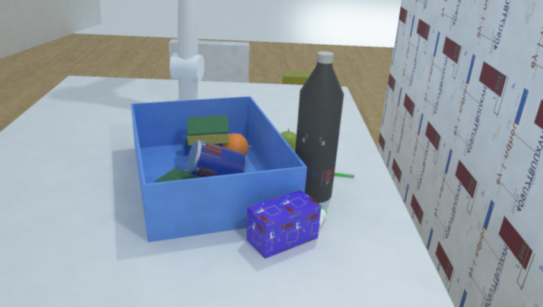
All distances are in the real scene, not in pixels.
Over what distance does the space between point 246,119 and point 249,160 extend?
0.143 m

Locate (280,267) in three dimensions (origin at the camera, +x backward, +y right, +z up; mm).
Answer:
(-822, 16, -196)

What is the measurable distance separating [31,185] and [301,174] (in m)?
0.584

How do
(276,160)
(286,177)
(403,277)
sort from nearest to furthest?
(403,277), (286,177), (276,160)

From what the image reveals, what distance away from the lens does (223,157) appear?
0.975 meters

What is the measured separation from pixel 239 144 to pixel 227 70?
120.5 cm

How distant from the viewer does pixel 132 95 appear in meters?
1.540

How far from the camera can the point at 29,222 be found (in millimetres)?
901

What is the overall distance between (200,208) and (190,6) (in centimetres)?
65.5

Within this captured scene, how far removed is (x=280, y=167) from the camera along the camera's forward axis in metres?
1.036

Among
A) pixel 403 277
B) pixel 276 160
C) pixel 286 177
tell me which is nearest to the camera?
pixel 403 277

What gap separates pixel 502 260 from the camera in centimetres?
90.1

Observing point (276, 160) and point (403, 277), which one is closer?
point (403, 277)

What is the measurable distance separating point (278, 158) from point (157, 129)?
0.345 m

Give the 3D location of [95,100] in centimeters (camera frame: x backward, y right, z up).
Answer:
(-148.4, -55.0, 16.5)

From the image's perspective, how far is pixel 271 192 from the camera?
900mm

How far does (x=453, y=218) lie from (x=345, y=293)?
47.7 centimetres

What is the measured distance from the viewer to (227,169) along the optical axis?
0.976 metres

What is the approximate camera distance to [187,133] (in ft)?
3.566

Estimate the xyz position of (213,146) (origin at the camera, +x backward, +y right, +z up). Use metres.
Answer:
(-0.982, -0.119, 0.015)

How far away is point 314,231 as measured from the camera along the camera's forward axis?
88.5cm
